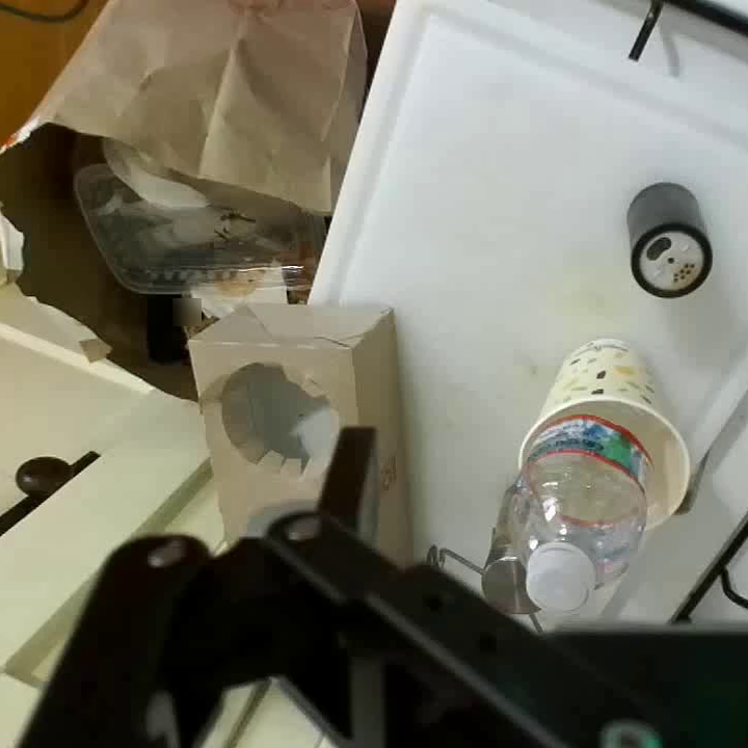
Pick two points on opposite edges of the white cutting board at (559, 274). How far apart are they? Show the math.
Actual size ~ 35.5 cm
Edges: (444, 544), (647, 71)
Size in the image = sqrt((647 - 444)**2 + (544 - 71)**2) = 515 px
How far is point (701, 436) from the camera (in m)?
0.502
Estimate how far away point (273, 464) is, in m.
0.502
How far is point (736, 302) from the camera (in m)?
0.459
